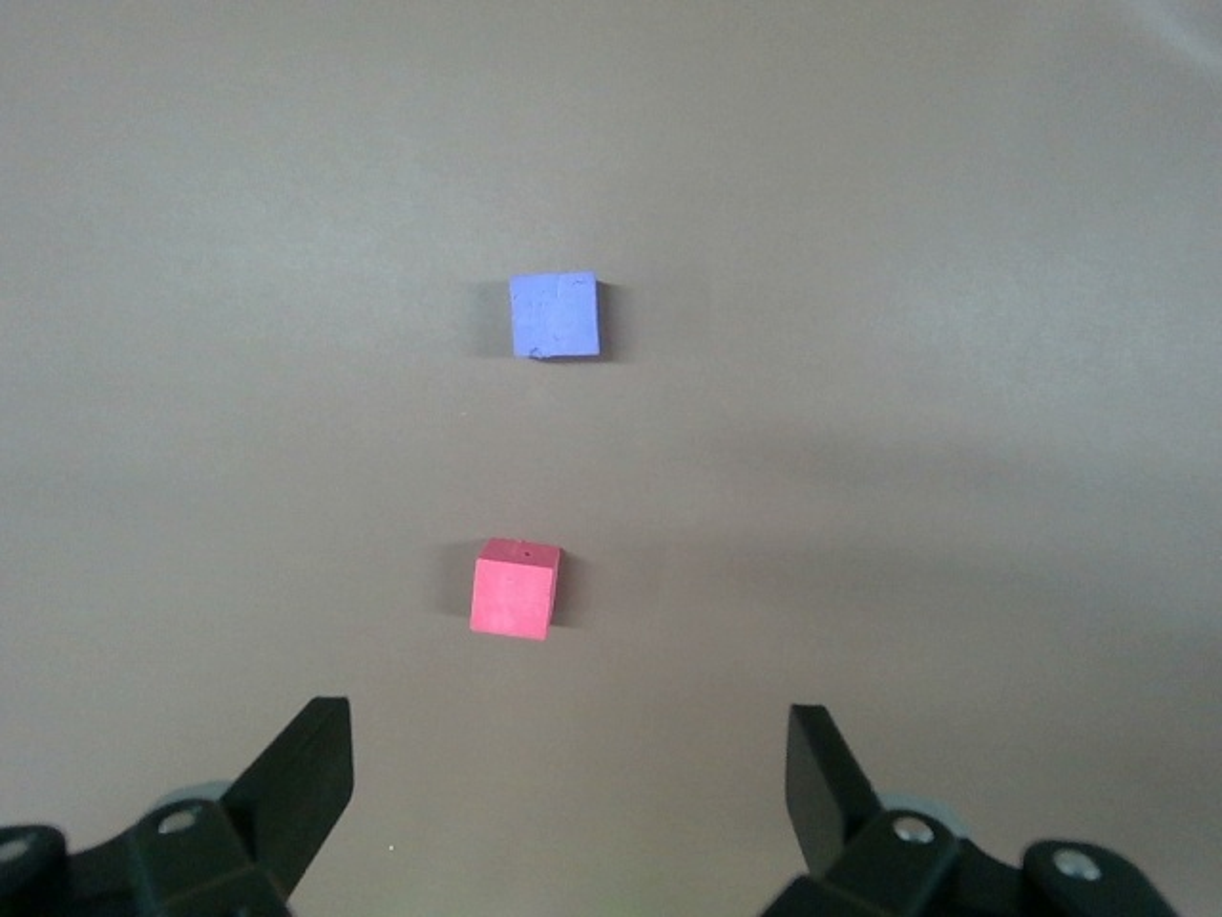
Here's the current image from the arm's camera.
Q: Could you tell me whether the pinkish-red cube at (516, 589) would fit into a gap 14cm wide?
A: yes
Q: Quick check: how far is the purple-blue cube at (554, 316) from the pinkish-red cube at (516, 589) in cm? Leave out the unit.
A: 20.9
